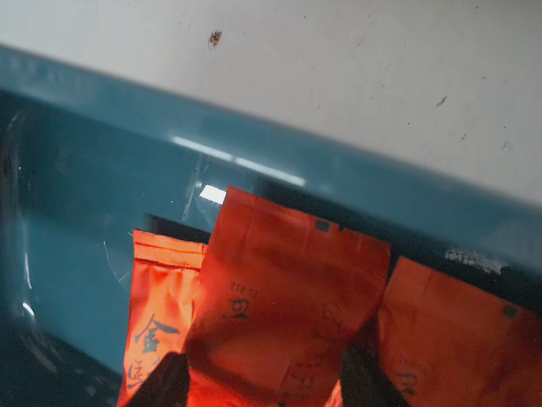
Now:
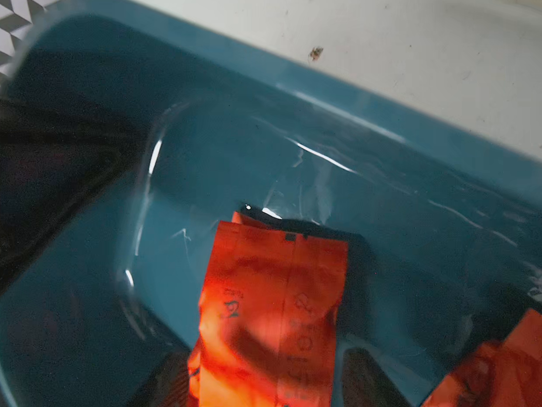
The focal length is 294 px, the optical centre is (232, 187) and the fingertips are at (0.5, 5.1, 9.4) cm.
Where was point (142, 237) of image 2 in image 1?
[31, 267]
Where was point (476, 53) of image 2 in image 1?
[368, 14]
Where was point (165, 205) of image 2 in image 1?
[50, 229]
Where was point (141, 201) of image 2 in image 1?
[16, 228]
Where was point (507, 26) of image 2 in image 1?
out of view
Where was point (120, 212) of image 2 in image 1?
out of view
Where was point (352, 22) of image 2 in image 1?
out of view
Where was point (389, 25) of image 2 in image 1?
out of view
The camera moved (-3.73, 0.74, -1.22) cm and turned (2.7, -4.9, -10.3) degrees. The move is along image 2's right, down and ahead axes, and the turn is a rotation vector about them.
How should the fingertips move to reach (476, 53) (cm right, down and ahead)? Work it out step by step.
Same point in image 1: (368, 14)
Lens distortion: small
Without the rotation = (368, 14) rotated by (-2.7, 4.9, 10.3) degrees = (425, 54)
Disparity in x = 425 − 476 = -51 px
Pixels from centre = 425 − 232 = 193 px
Depth = (focal length × move right − pixels from centre × move ahead) ÷ disparity = (294 × (-3.73) − 193 × (-1.22)) ÷ (-51) = (-1096.62 − (-235.46)) ÷ (-51) = -861.16 ÷ (-51) = 16.9 cm
Right of the camera ≈ 14.0 cm
Down from the camera ≈ -7.3 cm
From the fingertips = (right, down, depth) − fingertips = (14.0, -7.3, 16.9) − (0.5, 5.1, 9.4) = (13.5, -12.4, 7.5) cm
Would the fingertips close on that exact spot? no
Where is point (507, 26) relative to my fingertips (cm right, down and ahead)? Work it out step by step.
Same point in image 1: out of view, so can't triangulate
Depth ≈ 15.6 cm
Right of the camera ≈ 14.6 cm
Down from the camera ≈ -8.1 cm
From the fingertips = (right, down, depth) − fingertips = (14.6, -8.1, 15.6) − (0.5, 5.1, 9.4) = (14.1, -13.2, 6.2) cm
Would the fingertips close on that exact spot? no
